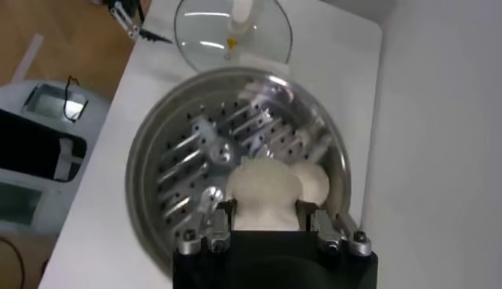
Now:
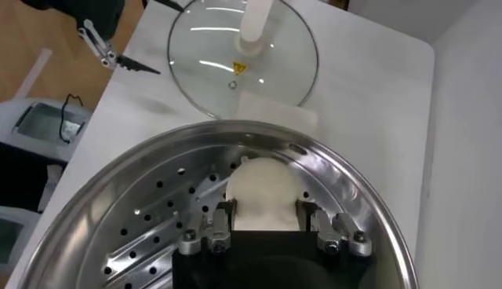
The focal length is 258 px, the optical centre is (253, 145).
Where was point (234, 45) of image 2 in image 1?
[226, 26]
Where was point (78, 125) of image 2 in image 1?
[81, 105]
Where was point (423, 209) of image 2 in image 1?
[372, 146]
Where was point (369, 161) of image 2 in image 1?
[332, 113]
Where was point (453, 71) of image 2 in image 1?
[394, 45]
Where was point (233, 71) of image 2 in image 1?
[226, 47]
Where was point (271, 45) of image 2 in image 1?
[255, 26]
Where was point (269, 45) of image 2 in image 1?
[253, 27]
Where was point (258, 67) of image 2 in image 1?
[246, 43]
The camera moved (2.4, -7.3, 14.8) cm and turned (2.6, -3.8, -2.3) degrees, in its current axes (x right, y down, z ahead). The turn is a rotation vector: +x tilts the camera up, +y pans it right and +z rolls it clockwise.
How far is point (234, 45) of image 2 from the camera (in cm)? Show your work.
Match in image 1: (226, 26)
Lens distortion: small
Corrected for the turn = (226, 26) rotated by (-2.6, 3.8, 2.3) degrees = (248, 40)
Disparity in x = 248 - 234 = 14 px
Pixels from centre = 248 - 253 = -5 px
Depth = (focal length * move right - pixels from centre * move ahead) / disparity = (258 * 2.4 - (-5) * 14.8) / 14 = (619.2 - (-74)) / 14 = 693.2 / 14 = 49.5 cm
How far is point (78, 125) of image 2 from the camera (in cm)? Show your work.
Match in image 1: (81, 105)
Lens distortion: small
Corrected for the turn = (81, 105) rotated by (-2.6, 3.8, 2.3) degrees = (107, 112)
Disparity in x = 107 - 78 = 29 px
Pixels from centre = 107 - 253 = -146 px
Depth = (focal length * move right - pixels from centre * move ahead) / disparity = (258 * 2.4 - (-146) * 14.8) / 29 = (619.2 - (-2160.8)) / 29 = 2780 / 29 = 95.9 cm
